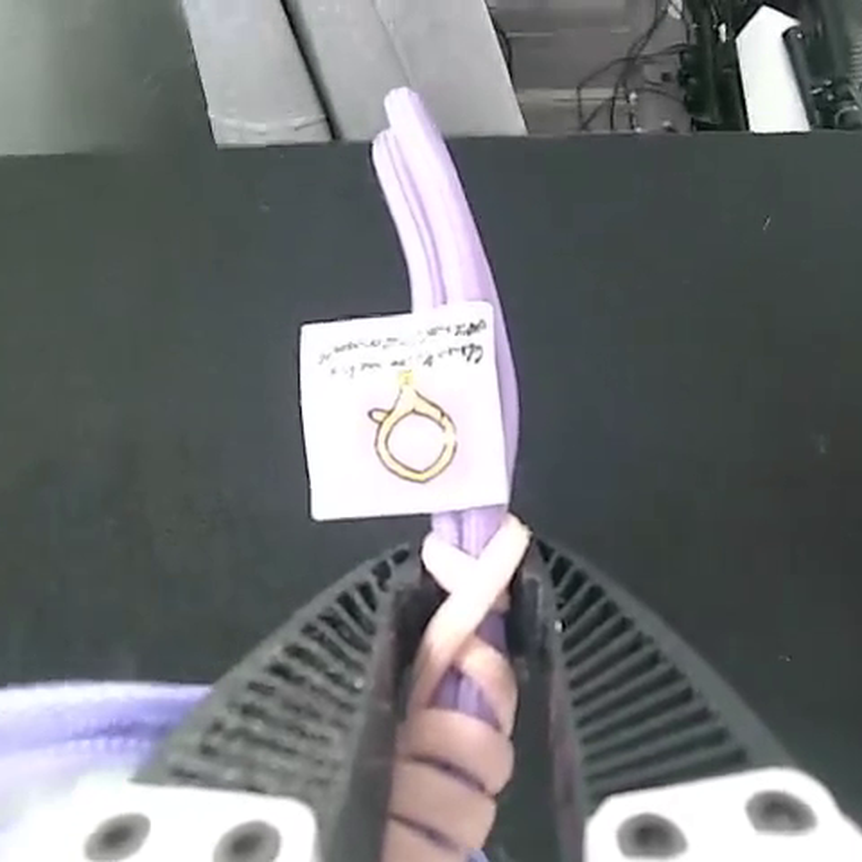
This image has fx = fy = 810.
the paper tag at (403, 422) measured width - 0.032m
